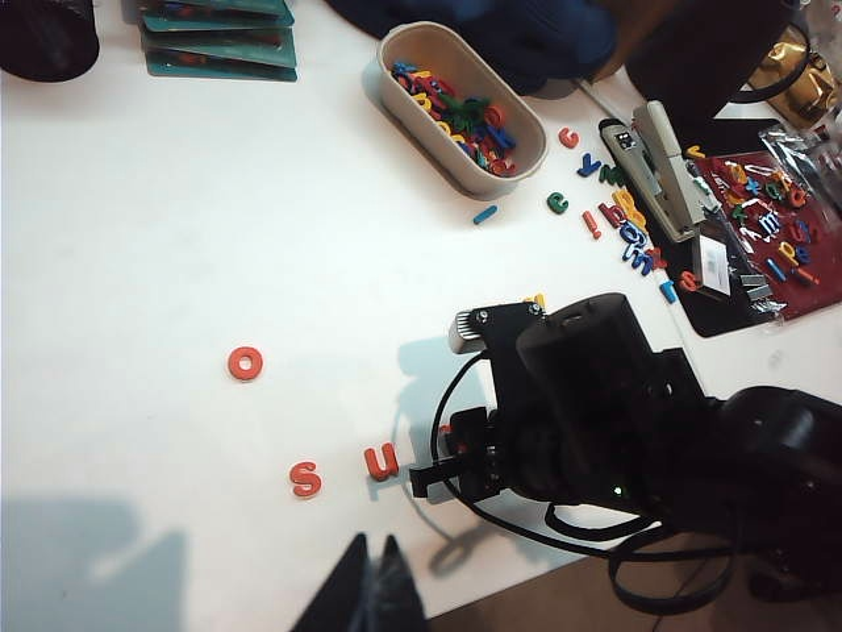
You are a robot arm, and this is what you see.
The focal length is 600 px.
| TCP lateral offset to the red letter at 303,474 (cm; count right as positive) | -8.5 |
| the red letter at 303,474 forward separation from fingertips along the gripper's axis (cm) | 25.3 |
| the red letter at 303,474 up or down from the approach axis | down |
